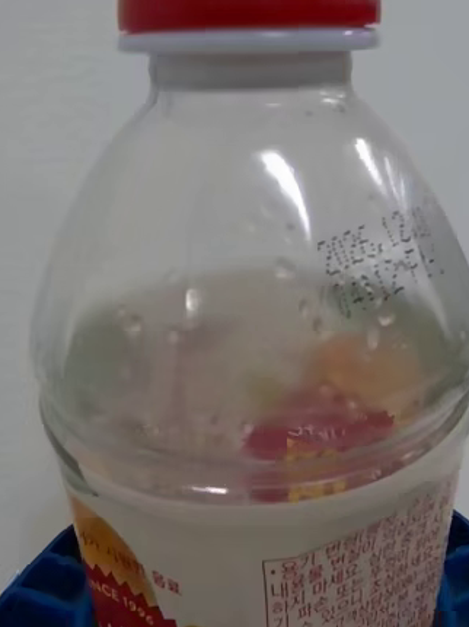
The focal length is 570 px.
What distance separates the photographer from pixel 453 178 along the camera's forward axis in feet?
0.998

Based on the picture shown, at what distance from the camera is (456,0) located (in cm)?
28.1

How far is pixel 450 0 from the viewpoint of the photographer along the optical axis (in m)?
0.278

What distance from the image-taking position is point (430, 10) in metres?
0.269
